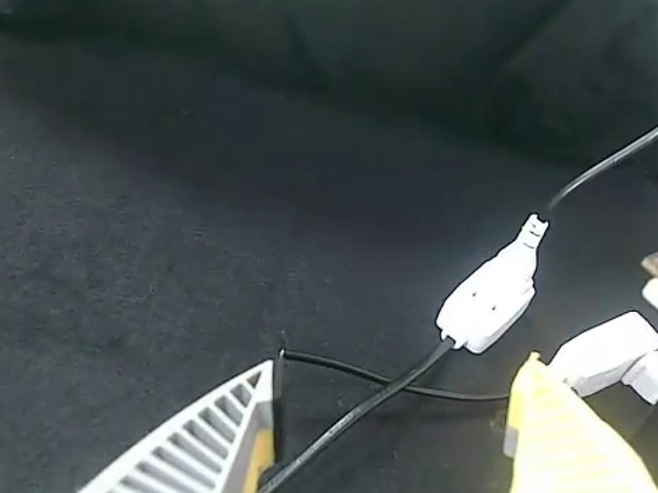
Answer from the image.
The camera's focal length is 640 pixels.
[request] If I'm looking through this camera, how far away is the spot at pixel (571, 38)?
[reply] approximately 379 mm
[request] If I'm looking through this camera, how far away is the spot at pixel (49, 364)?
[reply] approximately 269 mm
[request] If I'm looking through this camera, how far away is the spot at pixel (318, 437)?
[reply] approximately 266 mm
[request] If I'm looking through this camera, how far away is the spot at pixel (80, 113)?
[reply] approximately 393 mm
[request] If I'm looking through this camera, how far away is the spot at pixel (153, 274)?
[reply] approximately 313 mm
[request] If I'm looking through this camera, how far away is the spot at pixel (498, 318)?
[reply] approximately 314 mm
[request] What's the distance between the spot at pixel (80, 113) and the spot at pixel (498, 318)?
[reply] approximately 274 mm
